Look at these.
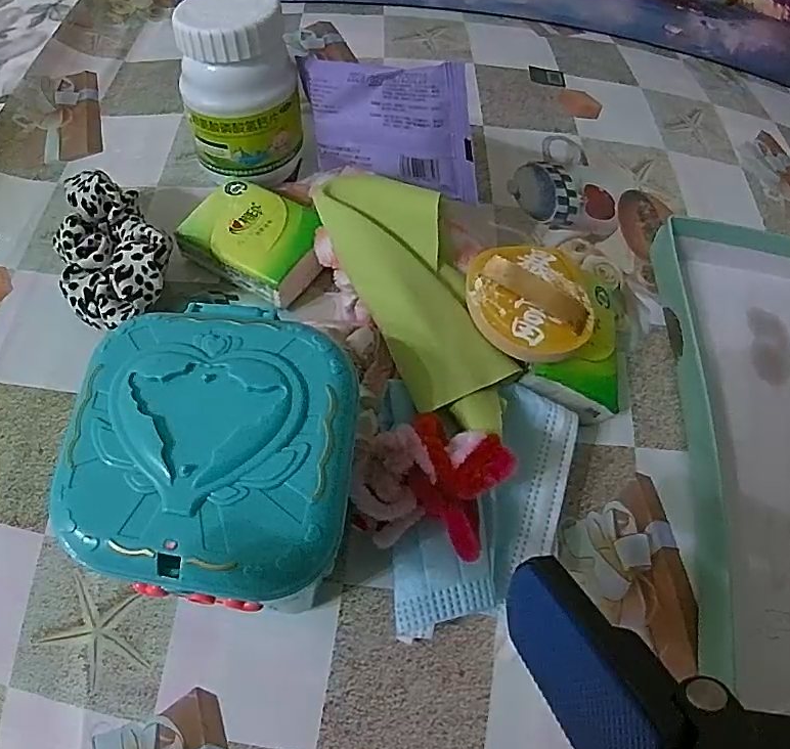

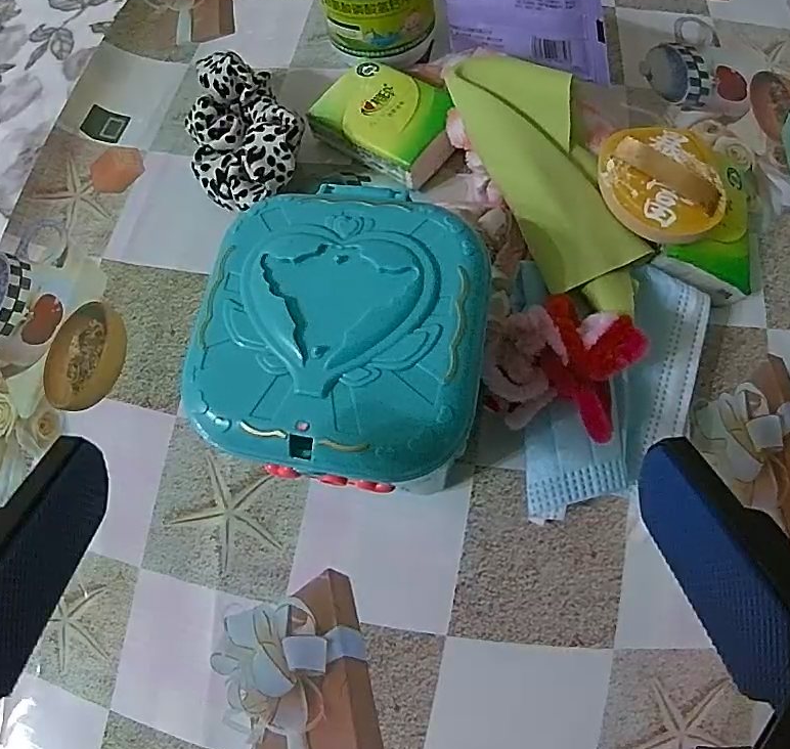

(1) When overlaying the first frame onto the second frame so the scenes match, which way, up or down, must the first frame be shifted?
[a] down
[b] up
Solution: [b] up
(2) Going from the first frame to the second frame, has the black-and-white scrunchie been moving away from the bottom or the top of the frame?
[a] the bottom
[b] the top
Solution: [a] the bottom
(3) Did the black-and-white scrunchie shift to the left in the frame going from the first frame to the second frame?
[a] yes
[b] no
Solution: [b] no
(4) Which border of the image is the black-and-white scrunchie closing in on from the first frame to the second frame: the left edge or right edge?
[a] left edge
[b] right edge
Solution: [b] right edge
